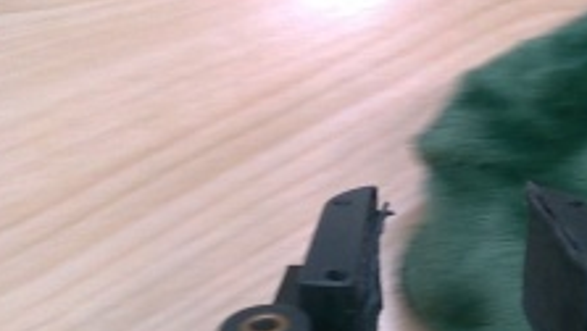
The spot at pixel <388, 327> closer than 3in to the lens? No.
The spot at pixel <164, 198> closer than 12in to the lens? Yes.
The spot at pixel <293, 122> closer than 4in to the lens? No.
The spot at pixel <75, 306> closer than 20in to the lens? Yes.
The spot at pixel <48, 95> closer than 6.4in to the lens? No.
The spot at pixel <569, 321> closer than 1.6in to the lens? No.
